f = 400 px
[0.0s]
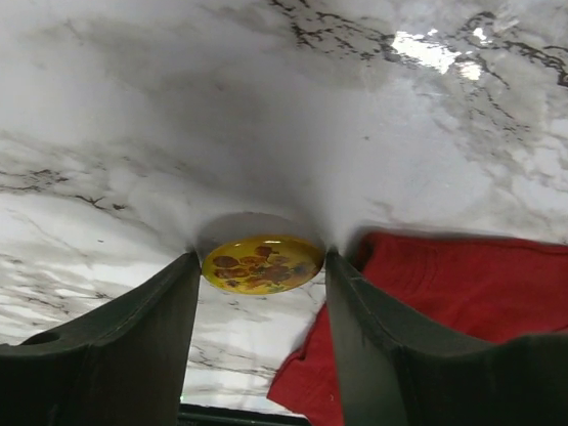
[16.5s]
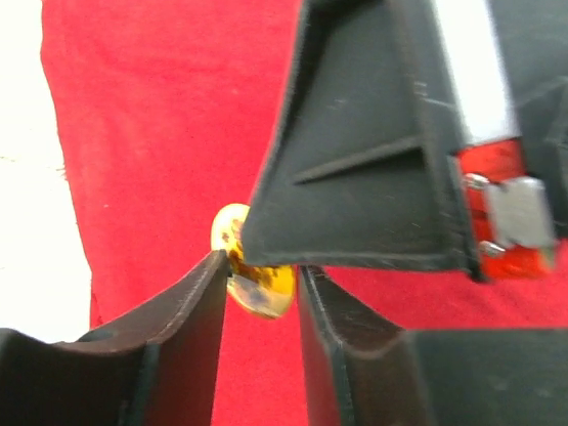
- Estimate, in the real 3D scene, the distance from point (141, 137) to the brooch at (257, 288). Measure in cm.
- It comes to 19.8cm.
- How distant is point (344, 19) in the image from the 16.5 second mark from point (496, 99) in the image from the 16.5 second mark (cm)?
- The distance is about 4.9cm.
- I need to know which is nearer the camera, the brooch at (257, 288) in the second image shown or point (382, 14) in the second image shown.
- Looks like point (382, 14) in the second image shown.
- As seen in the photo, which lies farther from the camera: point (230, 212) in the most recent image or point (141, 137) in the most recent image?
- Point (141, 137) in the most recent image, it's more distant.
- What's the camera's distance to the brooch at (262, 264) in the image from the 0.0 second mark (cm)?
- About 14.1cm from the camera.
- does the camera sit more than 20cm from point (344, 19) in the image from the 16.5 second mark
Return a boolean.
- false
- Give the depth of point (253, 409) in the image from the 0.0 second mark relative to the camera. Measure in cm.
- I'd estimate 31.5cm.
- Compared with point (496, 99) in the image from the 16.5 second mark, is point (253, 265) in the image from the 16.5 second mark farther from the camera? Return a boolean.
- true
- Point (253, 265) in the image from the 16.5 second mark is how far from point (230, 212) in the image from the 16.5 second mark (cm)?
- I'd say 2.4cm.
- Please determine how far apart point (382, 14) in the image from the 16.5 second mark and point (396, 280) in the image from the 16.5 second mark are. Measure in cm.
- Approximately 19.2cm.
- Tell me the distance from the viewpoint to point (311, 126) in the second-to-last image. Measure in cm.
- 10.3cm from the camera.
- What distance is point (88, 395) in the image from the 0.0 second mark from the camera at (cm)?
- It's about 6.2cm away.
